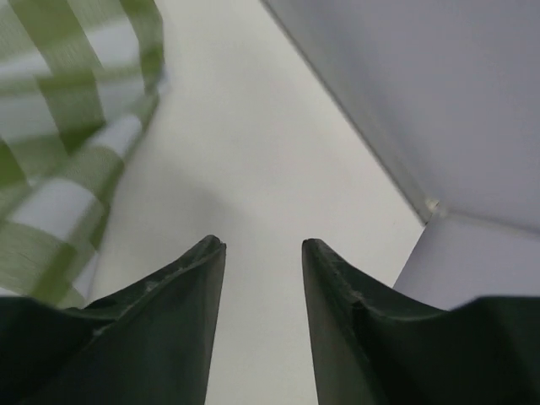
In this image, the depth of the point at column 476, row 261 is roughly 0.44 m.
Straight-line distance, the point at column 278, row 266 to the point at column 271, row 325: 0.06 m.
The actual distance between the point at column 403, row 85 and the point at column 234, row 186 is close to 0.18 m.
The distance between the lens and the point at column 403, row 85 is 0.30 m.
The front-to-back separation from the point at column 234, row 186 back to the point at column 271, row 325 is 0.06 m.
